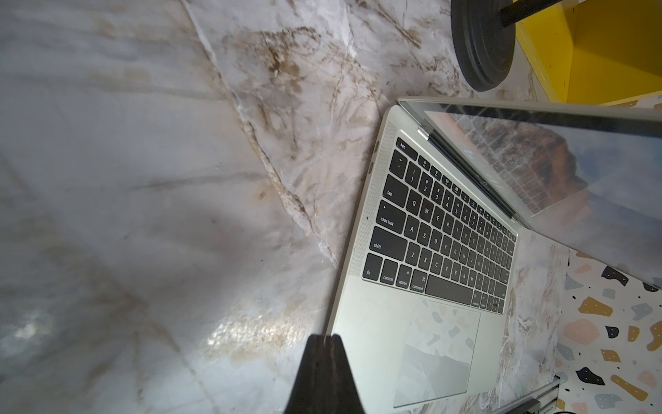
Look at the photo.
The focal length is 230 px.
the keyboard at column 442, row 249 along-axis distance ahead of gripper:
4.6 inches.
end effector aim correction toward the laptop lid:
Right 5.3 inches, then up 2.2 inches.
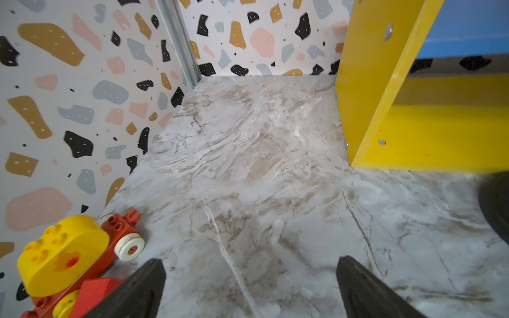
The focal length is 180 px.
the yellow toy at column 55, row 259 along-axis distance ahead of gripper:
1.7 inches.
